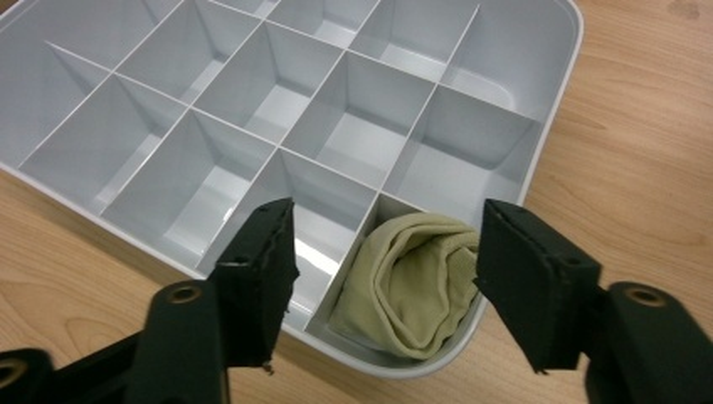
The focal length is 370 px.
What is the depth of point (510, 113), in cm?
20.7
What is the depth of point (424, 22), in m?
0.272
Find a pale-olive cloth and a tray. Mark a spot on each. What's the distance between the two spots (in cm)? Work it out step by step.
Pale-olive cloth: at (409, 290), depth ≈ 17.1 cm
Tray: at (194, 108), depth ≈ 21.4 cm
Offset across the image ≈ 15.4 cm
Depth offset = 21.4 − 17.1 = 4.3 cm
Total distance = √(offset across the image² + depth offset²) = √(15.4² + 4.3²) = 16.0 cm
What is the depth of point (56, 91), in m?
0.253
